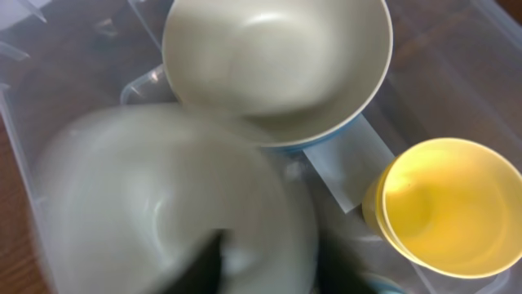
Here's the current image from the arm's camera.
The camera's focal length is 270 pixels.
Q: Which way should the gripper drift, right or left, to steer clear of the pale yellow cup?
A. left
B. right
A: A.
Q: If a grasp were aimed at the exact centre of this view, on which side of the pale yellow cup would the gripper close, right or left?
A. right
B. left
A: B.
